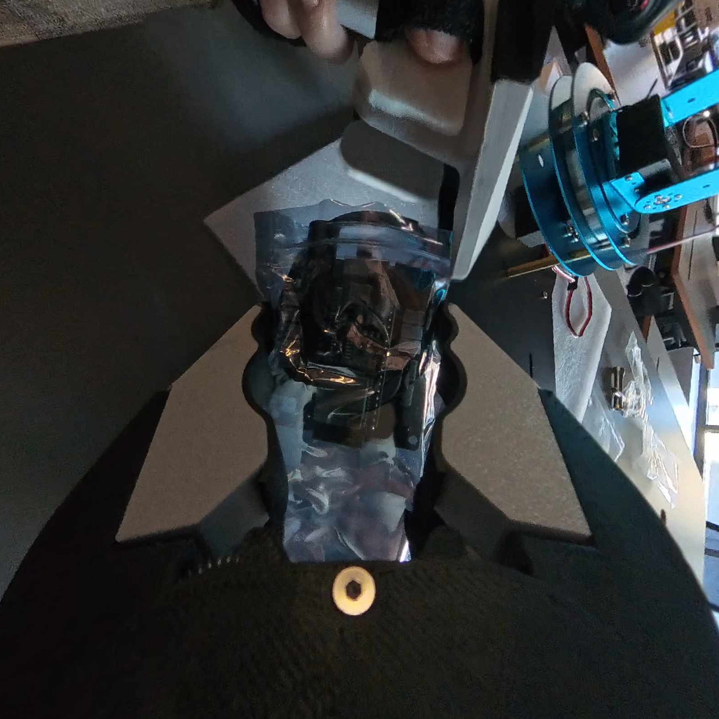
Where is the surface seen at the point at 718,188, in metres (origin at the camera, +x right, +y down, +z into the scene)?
(0.189, -0.091, 0.187)

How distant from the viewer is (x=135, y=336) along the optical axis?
0.401 feet

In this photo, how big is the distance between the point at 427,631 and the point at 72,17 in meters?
1.611

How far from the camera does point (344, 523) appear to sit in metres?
0.123

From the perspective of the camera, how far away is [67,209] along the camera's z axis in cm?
11.3

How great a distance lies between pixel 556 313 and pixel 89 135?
0.323 metres

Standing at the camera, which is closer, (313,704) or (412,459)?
(313,704)

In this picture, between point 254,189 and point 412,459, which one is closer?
point 412,459

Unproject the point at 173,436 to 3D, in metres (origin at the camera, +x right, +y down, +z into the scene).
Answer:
(-0.040, 0.016, 0.080)

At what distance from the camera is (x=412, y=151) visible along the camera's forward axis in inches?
6.01

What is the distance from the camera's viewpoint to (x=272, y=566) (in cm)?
5.5

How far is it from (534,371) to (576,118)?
0.160m

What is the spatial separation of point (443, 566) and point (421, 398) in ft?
0.253

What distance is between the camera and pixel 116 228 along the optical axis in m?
0.121

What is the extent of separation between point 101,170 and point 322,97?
0.376 ft

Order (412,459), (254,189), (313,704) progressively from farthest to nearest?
(254,189) > (412,459) > (313,704)

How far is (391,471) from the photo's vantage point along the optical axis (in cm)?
12.6

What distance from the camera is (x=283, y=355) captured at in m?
0.125

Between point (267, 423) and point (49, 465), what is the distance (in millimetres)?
75

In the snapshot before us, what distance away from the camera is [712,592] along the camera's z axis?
1.882 meters

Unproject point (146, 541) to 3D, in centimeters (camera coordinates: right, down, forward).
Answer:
(-3.5, 3.0, 6.2)

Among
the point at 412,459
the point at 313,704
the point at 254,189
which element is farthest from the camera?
the point at 254,189
